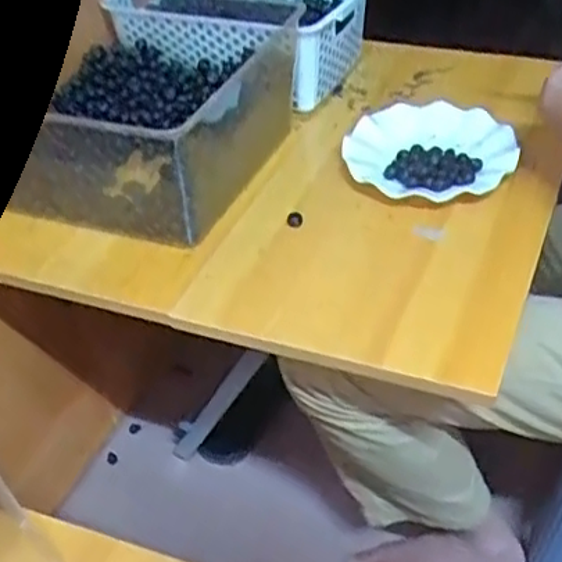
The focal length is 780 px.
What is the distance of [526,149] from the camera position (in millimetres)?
831

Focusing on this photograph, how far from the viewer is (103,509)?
3.733ft

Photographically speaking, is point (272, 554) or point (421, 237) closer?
point (421, 237)

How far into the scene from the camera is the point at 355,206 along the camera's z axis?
2.632 feet

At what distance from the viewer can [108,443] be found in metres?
1.22

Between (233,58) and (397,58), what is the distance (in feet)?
0.77

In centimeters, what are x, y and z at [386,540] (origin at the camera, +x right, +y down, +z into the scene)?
(14.1, 34.7, 102.9)

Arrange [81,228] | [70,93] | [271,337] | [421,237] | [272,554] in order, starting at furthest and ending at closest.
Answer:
[272,554] → [70,93] → [81,228] → [421,237] → [271,337]

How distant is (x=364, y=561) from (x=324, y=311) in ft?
1.57

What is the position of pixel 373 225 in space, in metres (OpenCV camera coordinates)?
(0.093, -0.056, 0.786)

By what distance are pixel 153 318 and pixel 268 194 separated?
0.589 ft

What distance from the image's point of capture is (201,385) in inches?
45.64

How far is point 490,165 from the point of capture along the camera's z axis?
2.725 ft

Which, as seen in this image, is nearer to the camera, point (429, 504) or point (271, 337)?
point (271, 337)

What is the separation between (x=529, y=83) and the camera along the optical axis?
3.074 ft

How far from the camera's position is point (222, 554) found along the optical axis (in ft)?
3.50

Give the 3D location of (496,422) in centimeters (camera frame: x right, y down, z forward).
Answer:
(20.7, 13.6, 74.4)

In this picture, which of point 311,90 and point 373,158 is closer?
point 373,158

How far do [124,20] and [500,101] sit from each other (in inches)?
18.56

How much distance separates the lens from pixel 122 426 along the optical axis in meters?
1.25

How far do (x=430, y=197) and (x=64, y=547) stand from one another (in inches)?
18.59

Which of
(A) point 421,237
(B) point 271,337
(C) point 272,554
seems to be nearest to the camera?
(B) point 271,337

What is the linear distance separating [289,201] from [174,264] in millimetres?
135
